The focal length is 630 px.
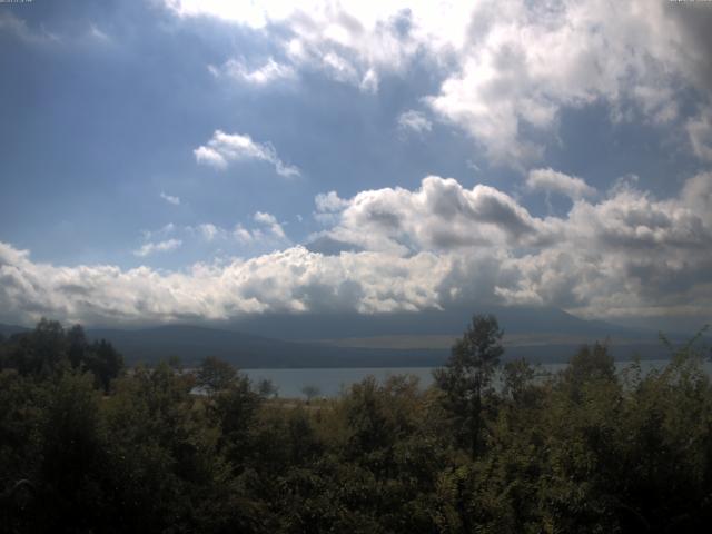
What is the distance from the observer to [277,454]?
68.1 ft

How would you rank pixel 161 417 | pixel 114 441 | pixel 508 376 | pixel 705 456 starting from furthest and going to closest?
pixel 508 376 → pixel 161 417 → pixel 114 441 → pixel 705 456

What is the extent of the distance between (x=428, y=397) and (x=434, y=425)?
886 centimetres

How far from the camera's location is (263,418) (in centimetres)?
2348

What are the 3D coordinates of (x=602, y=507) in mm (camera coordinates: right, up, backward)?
(4233, -4137, -10773)

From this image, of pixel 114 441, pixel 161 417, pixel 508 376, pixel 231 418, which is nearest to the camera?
pixel 114 441

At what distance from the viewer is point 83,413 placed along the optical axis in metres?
13.4

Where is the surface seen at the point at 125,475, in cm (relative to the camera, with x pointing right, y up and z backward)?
(-478, -432, -1300)

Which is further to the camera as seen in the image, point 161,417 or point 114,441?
point 161,417

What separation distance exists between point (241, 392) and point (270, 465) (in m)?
6.73

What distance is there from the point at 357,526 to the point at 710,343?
34.5ft

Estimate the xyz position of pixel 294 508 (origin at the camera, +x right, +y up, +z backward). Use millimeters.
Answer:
(-1243, -4871, -12625)

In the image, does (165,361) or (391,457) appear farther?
(165,361)

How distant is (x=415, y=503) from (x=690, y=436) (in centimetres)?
530

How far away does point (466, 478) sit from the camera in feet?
40.7

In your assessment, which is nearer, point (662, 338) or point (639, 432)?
point (639, 432)

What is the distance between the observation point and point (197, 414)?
2236 cm

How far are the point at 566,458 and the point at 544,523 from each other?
171 centimetres

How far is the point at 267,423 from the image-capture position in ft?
74.6

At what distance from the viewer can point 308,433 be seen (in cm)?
2209

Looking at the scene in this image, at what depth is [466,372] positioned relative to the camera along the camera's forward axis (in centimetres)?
3275

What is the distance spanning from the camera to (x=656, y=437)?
459 inches

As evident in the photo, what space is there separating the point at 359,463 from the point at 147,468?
5.62 meters
